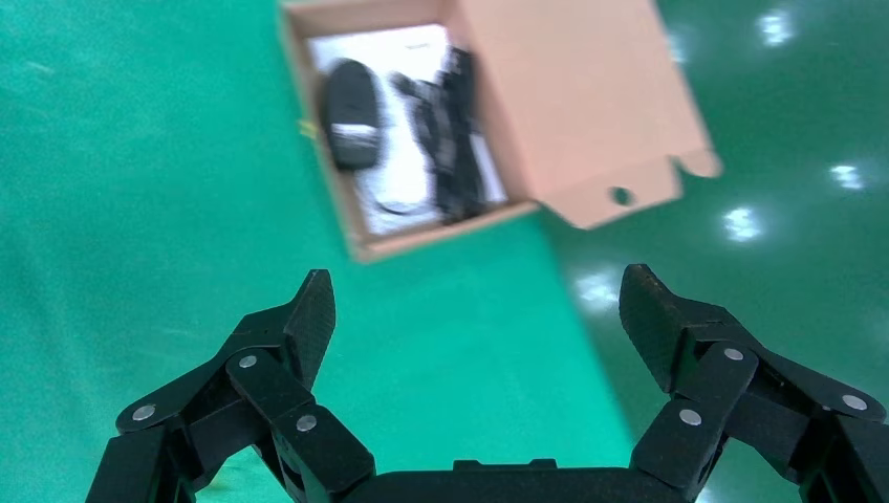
Q: For a 3cm opening, is the black mouse narrow enough? (Y/N)
A: N
Q: Along whichever side is longest, how long is the black mouse? I need it in centimetres. Reply in plain English.
A: A ruler laid along the black mouse would read about 11.1cm.
